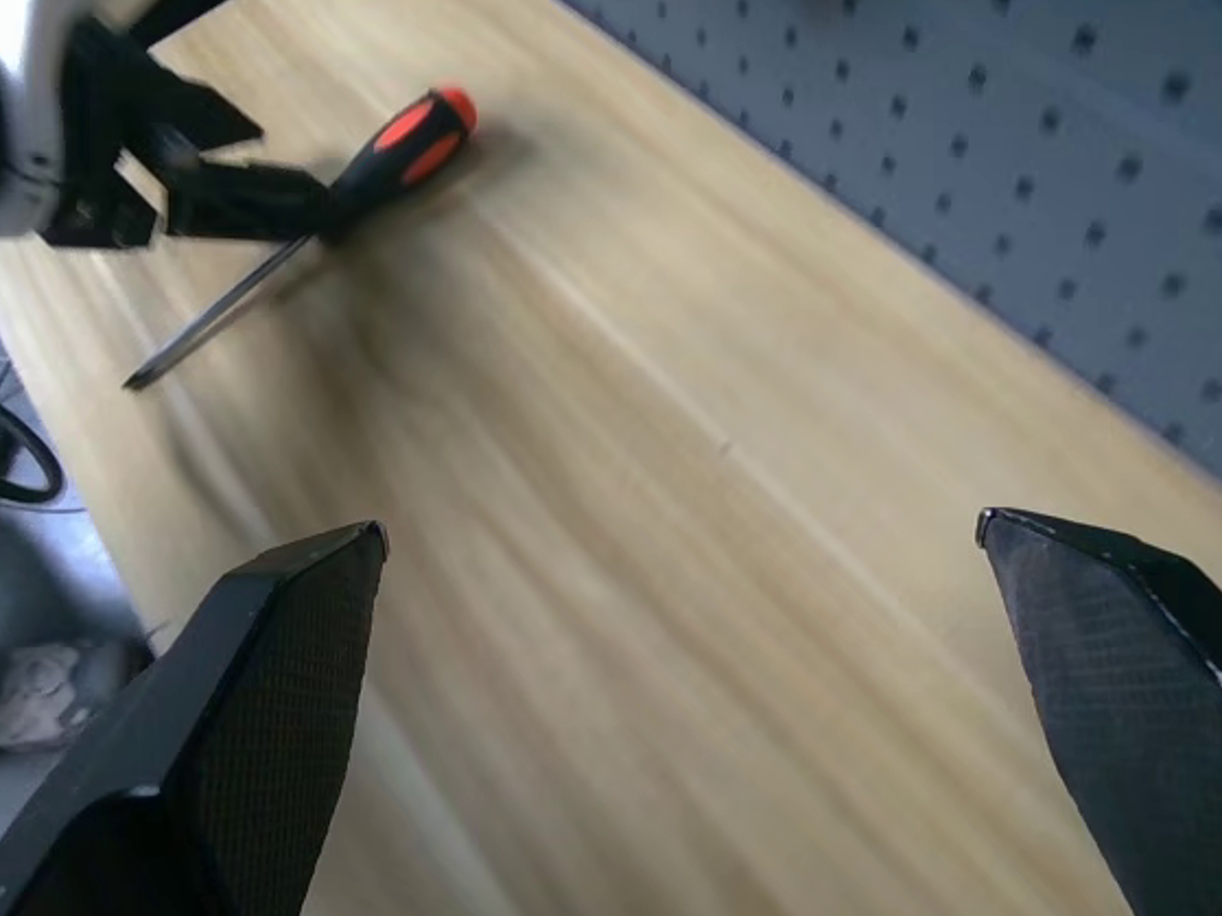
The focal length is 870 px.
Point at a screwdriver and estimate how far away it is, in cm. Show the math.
Pixel: (427, 134)
Opposite edges: (131, 388), (468, 99)
Span in the image = √((468 − 131)² + (388 − 99)²) = 444 px
Physical span ≈ 17.7 cm
Depth = focal length × physical span / span in the image = 870 × 17.7 / 444 = 34.7 cm
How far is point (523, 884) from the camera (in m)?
0.235
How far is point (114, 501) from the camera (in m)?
0.313
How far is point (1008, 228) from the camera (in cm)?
26.3
